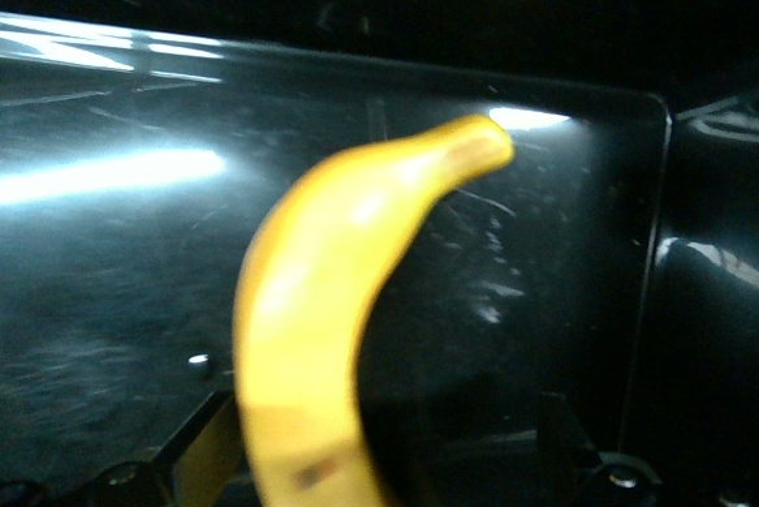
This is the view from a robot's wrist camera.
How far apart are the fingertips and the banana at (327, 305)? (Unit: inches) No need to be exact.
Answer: The distance from the fingertips to the banana at (327, 305) is 2in.
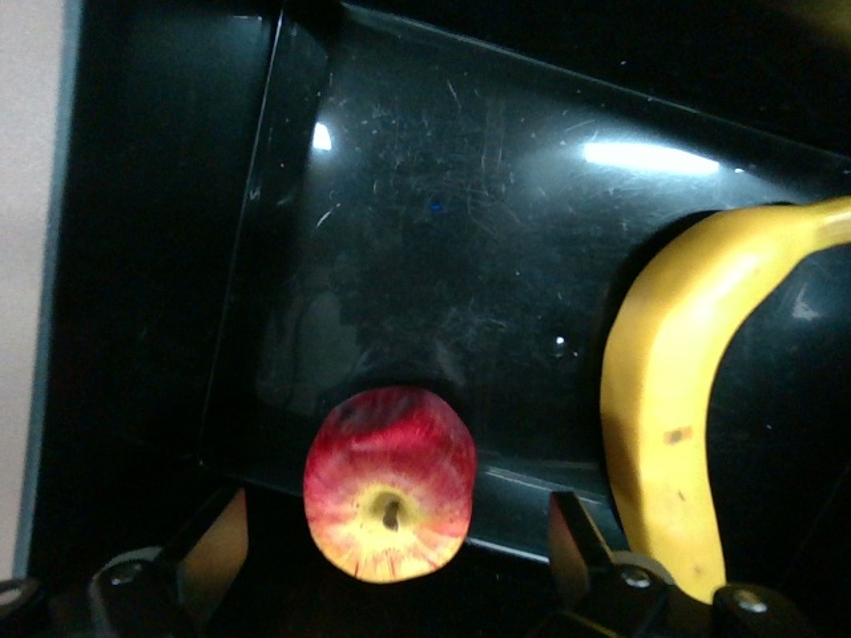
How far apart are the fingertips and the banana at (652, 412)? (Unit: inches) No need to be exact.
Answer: The distance from the fingertips to the banana at (652, 412) is 4in.
